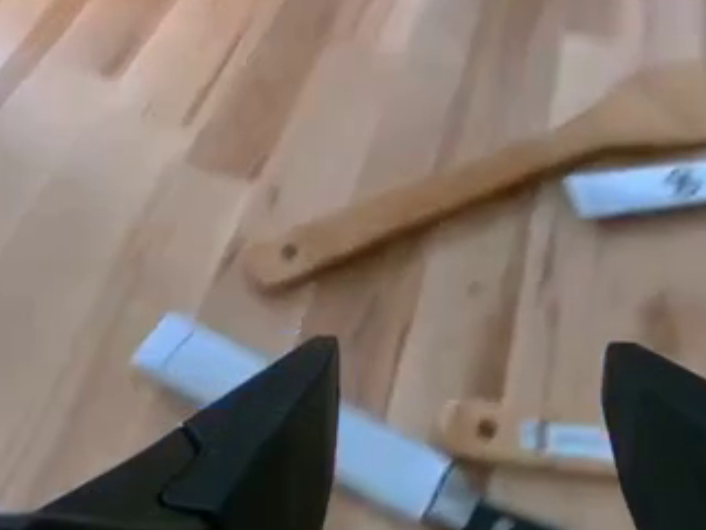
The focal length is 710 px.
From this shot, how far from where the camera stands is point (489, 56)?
41.8cm

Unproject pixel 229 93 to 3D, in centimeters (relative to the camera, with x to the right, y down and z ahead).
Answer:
(-6.5, -9.2, 38.8)

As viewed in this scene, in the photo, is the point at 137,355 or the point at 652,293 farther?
the point at 652,293

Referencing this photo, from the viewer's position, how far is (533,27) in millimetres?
436

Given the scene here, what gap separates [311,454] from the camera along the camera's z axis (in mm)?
88

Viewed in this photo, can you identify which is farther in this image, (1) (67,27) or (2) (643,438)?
(1) (67,27)

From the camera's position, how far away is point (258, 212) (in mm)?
343

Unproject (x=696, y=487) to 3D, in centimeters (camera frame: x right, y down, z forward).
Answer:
(3.8, 2.5, 7.6)

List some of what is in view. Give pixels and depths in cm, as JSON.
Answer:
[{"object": "steel knife", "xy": [361, 454], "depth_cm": 26.8}]

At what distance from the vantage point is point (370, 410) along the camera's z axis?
0.944ft

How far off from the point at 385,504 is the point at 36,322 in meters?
0.162

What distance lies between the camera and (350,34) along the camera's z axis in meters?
0.422

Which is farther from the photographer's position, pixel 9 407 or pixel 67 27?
pixel 67 27

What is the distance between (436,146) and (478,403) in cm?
14.9

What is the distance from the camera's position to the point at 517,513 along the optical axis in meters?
0.252

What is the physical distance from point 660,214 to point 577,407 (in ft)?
0.406

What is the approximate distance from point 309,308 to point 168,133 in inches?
4.98

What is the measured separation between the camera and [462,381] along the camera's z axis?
0.971 feet
